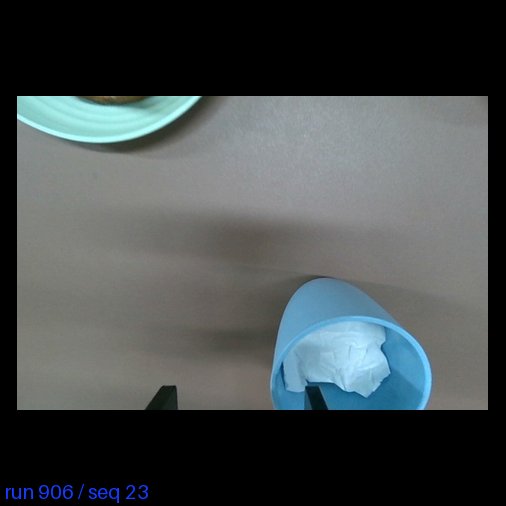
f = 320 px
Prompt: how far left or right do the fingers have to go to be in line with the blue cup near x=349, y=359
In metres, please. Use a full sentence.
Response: The lateral shift required before the jaws line up with the blue cup near x=349, y=359 is 0.063 m to the right.

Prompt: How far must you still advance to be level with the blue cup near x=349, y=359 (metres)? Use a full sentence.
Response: Along the tool axis, the blue cup near x=349, y=359 sits beyond the tool tip by 0.027 m.

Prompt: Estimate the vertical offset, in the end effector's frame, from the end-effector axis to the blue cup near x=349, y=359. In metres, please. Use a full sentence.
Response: The vertical component of the blue cup near x=349, y=359's offset from the gripper axis, in the wrist image, is 0.012 m up.

